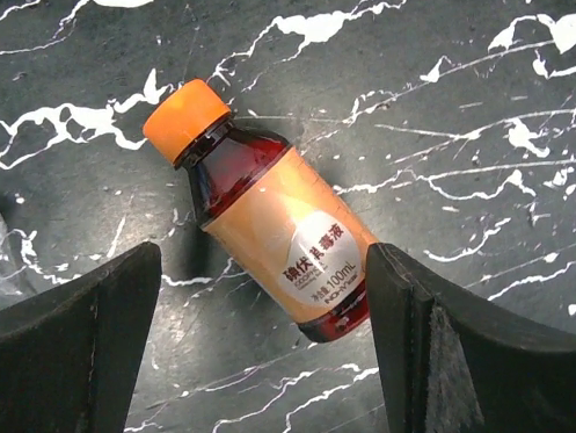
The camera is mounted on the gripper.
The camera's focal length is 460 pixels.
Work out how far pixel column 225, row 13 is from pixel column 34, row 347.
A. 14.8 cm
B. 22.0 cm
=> A. 14.8 cm
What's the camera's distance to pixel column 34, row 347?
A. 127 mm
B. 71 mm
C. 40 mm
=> B. 71 mm
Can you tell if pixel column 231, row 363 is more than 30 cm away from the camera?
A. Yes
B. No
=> B. No
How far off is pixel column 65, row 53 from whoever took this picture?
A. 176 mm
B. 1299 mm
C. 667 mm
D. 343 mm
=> A. 176 mm
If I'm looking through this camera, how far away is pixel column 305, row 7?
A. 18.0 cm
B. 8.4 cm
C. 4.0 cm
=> A. 18.0 cm
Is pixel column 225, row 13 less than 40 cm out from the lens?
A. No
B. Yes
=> B. Yes
